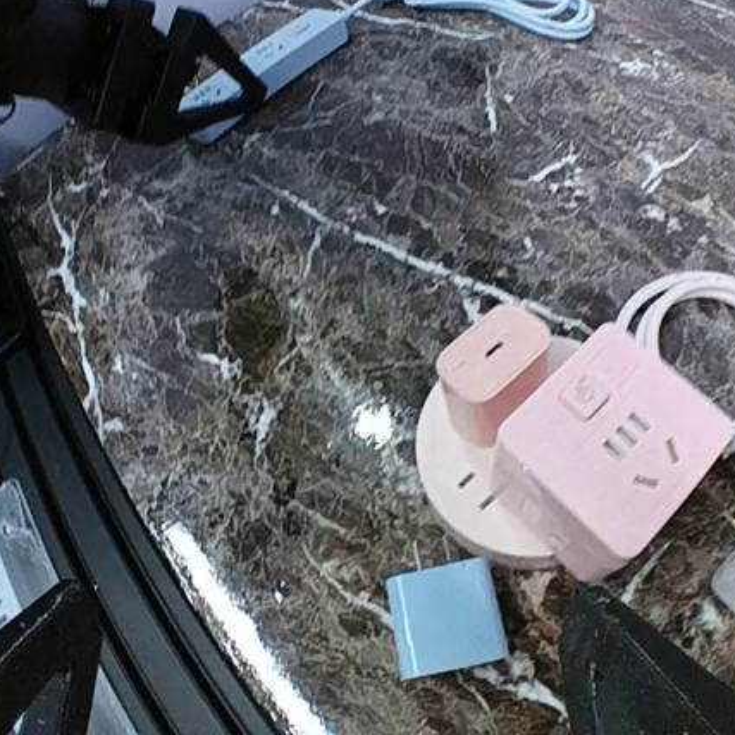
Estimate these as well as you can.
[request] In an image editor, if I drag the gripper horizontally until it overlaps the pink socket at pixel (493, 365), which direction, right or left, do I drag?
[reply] right
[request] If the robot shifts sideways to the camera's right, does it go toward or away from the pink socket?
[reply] toward
